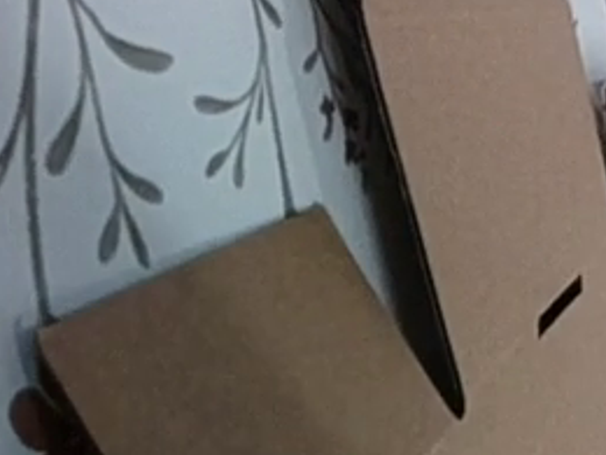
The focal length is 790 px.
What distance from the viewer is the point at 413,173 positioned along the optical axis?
4.80 inches

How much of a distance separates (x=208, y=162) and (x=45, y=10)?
0.031 metres

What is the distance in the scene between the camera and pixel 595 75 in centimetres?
23.5

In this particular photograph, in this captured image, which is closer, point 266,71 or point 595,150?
point 266,71

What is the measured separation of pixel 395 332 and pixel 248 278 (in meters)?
0.028

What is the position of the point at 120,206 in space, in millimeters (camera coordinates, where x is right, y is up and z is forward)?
(-23, 3, 96)

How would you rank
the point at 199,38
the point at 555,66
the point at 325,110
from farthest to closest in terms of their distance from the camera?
the point at 555,66 → the point at 325,110 → the point at 199,38

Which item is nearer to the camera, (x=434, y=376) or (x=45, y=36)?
(x=45, y=36)

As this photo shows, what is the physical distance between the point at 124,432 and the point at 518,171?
0.098m

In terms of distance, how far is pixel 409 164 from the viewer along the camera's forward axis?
121 millimetres

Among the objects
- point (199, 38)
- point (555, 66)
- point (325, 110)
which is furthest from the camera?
point (555, 66)

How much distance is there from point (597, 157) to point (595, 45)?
0.062m

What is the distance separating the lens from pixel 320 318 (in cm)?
11.2

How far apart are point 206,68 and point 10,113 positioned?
3.2 centimetres

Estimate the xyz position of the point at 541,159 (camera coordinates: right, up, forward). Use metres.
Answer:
(0.050, 0.015, 0.163)

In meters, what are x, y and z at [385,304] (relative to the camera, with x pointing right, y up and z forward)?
(0.014, -0.013, 0.135)

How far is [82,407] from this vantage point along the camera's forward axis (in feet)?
0.273

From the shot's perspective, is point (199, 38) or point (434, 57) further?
point (434, 57)

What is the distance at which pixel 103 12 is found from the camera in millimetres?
97

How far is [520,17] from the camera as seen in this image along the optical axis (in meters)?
0.167

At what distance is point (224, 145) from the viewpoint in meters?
0.111

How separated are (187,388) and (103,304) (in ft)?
0.046

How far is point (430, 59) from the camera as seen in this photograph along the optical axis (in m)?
0.132
